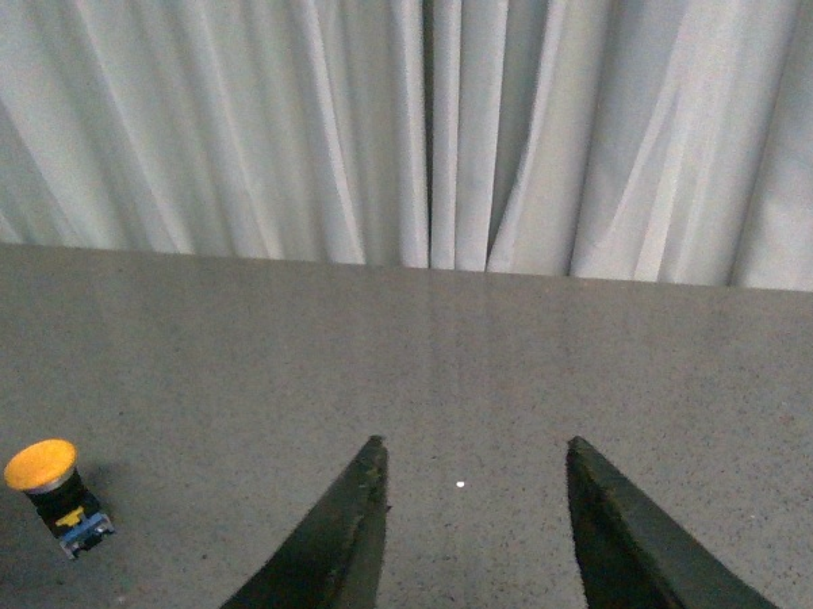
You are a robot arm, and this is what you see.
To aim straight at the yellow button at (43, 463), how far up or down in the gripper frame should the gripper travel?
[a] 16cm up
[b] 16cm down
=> b
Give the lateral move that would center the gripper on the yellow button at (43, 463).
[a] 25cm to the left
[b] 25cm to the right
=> a
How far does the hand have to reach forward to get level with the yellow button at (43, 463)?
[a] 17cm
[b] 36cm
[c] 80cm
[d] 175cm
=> a
